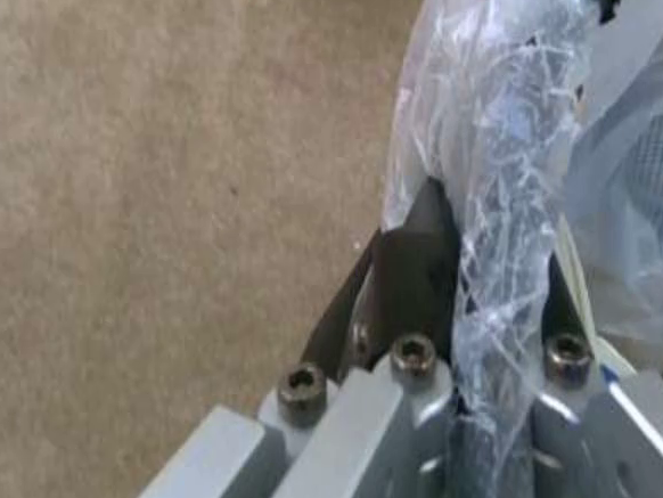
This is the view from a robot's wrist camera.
I want to know how far the point at (368, 75) is from the camera.
(A) 1258 millimetres
(B) 269 millimetres
(C) 582 millimetres
(D) 125 millimetres
C
From where the camera stands, is the point at (202, 99) or the point at (52, 437) closer?
(A) the point at (52, 437)
(B) the point at (202, 99)
A
Work out which of the point at (193, 76) and the point at (120, 489) is closer to the camera.
(A) the point at (120, 489)
(B) the point at (193, 76)
A
